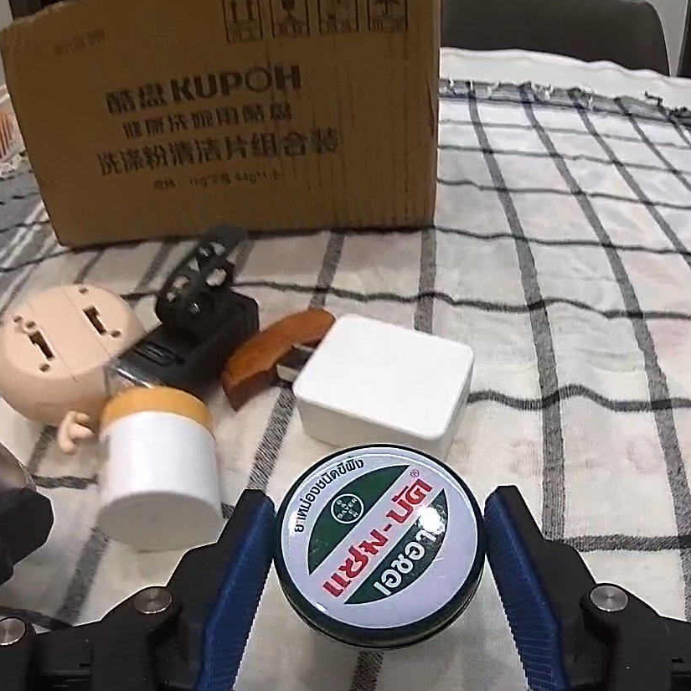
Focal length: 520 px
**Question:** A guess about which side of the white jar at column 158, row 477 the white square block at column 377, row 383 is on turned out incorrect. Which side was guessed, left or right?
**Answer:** left

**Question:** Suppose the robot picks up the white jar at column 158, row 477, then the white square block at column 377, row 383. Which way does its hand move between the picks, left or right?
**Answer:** right

